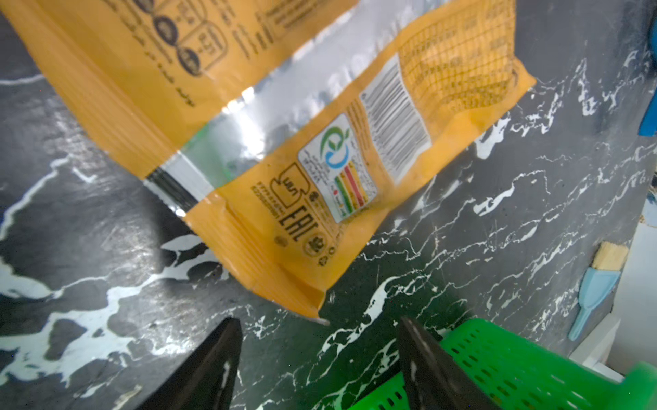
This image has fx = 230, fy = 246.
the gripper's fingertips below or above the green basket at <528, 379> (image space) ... Above
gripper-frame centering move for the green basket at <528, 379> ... Right 13 cm, down 7 cm
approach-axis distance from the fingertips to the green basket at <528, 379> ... 2 cm
